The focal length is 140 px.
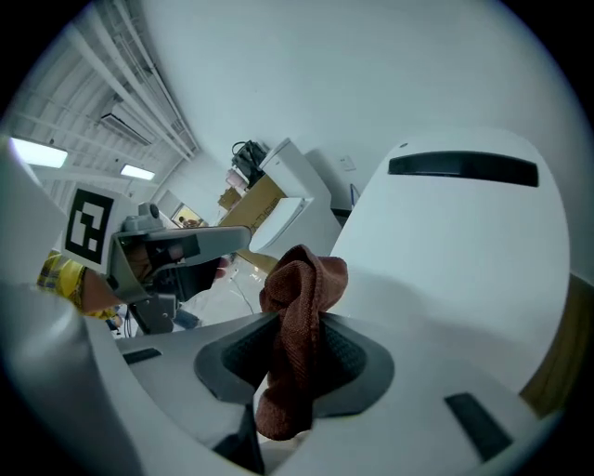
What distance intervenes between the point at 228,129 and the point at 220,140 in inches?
26.26

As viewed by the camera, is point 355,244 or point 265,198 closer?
point 355,244

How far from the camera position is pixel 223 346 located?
0.05 metres

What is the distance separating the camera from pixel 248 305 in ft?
4.25

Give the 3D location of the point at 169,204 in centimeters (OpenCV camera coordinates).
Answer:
(-375.4, -109.0, 318.0)

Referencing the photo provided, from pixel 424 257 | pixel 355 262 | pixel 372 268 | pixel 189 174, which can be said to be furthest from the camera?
pixel 189 174

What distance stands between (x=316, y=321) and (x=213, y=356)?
0.06 meters

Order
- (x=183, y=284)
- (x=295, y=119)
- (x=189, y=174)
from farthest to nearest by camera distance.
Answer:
(x=189, y=174), (x=295, y=119), (x=183, y=284)

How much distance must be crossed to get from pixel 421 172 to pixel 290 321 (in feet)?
1.06

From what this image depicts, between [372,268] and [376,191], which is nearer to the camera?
[372,268]

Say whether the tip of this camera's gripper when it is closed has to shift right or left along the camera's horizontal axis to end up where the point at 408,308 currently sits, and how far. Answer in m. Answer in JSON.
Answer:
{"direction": "right", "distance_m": 0.150}

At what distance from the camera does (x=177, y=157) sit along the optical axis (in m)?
2.66

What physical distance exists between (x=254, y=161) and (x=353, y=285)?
114.1 cm

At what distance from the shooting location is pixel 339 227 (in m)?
0.92

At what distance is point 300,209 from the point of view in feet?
2.44

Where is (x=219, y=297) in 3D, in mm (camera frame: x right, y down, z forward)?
(-1190, 862, 1889)

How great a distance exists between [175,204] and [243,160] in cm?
390.9

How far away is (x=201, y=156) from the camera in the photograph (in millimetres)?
3029

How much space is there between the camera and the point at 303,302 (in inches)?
3.54

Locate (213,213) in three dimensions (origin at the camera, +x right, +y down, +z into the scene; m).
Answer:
(-2.433, -0.811, 3.680)

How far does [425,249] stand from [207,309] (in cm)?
274.2

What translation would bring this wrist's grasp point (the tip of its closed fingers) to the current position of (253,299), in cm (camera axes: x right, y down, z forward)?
(-42.2, 52.0, 117.5)

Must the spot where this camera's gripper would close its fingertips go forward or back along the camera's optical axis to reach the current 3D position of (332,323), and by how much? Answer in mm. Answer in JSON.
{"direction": "back", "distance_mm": 30}

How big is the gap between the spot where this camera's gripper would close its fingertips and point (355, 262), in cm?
17.5

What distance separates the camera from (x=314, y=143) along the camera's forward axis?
2.171 ft

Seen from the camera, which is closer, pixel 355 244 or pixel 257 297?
pixel 355 244

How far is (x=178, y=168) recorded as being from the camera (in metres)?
2.90
